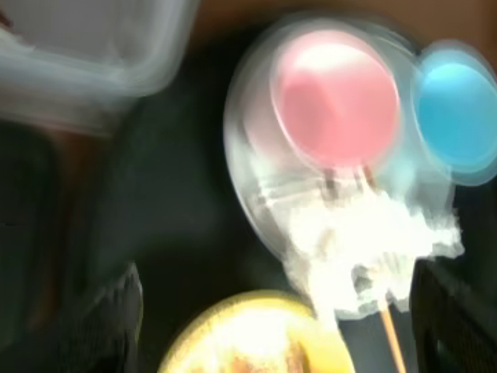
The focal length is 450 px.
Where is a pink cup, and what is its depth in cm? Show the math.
Pixel: (322, 113)
Edge pixels: (314, 166), (336, 29)
Size in pixels = √((336 - 314)² + (166 - 29)²) = 139 px
Real size ≈ 8.5 cm
Distance = focal length · real size / size in pixels = 450 · 8.5 / 139 = 27.5 cm
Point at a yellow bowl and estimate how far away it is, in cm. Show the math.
Pixel: (260, 324)
Edge pixels: (183, 332), (337, 332)
Size in pixels = 337 - 183 = 154 px
Real size ≈ 10.3 cm
Distance = focal length · real size / size in pixels = 450 · 10.3 / 154 = 30.1 cm
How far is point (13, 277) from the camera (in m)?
0.246
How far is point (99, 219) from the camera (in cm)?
26.3
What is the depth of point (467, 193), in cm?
38.9
